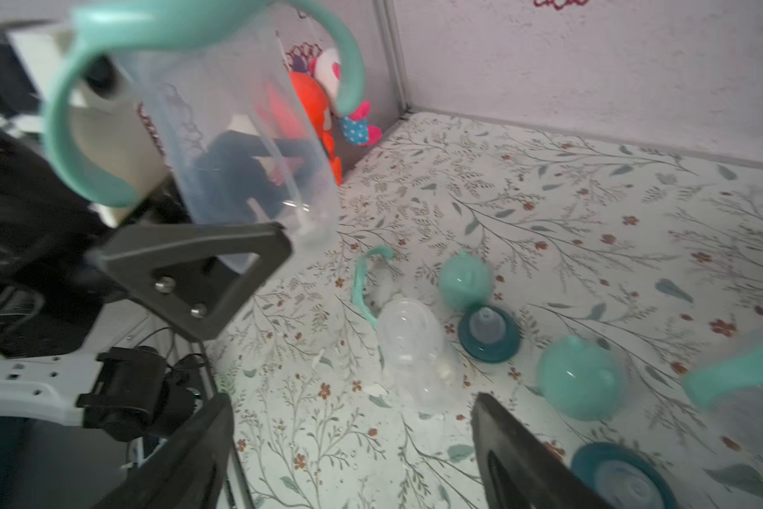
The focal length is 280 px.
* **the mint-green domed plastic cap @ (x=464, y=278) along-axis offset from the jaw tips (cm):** 24.4
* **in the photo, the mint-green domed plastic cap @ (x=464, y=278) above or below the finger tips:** above
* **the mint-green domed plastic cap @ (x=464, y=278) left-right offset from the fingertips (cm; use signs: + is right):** +13.9
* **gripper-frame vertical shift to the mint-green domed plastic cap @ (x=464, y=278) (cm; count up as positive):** -10.3
